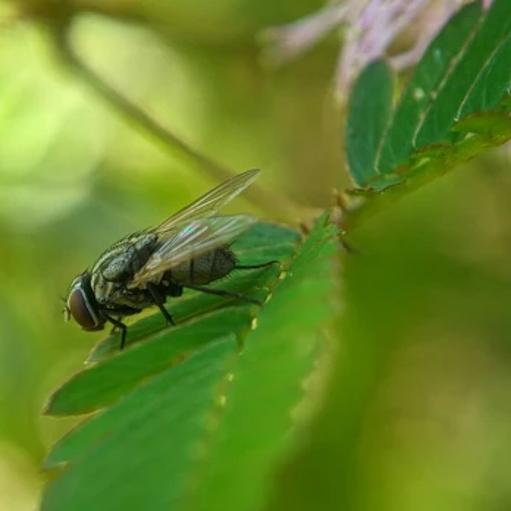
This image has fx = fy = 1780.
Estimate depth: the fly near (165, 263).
5.5 centimetres
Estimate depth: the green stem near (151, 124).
6.7 centimetres
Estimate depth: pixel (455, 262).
9.8 centimetres
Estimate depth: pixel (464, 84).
5.1 centimetres
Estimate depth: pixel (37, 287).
8.6 centimetres
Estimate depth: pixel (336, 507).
10.0 centimetres
